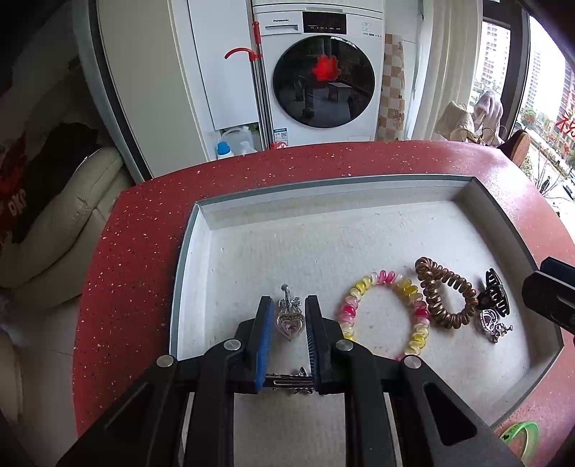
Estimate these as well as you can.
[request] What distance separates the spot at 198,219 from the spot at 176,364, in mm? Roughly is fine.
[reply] 125 mm
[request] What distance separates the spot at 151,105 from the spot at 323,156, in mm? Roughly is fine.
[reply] 687 mm
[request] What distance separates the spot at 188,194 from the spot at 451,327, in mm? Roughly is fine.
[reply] 291 mm
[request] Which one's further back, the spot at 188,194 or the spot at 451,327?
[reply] The spot at 188,194
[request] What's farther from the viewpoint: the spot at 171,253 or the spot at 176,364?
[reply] The spot at 171,253
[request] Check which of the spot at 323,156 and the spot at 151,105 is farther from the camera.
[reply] The spot at 151,105
